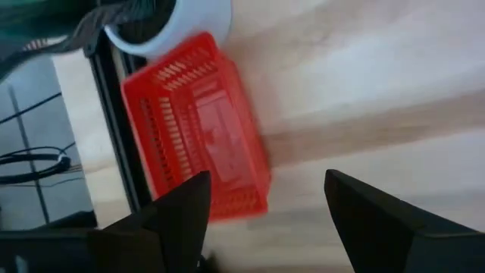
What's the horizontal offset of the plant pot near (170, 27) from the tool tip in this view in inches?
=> 2.8 inches to the left
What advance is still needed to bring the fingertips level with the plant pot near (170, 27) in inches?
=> approximately 4.6 inches
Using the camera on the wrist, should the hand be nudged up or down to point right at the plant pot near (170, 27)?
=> up
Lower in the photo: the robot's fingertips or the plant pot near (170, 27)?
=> the robot's fingertips
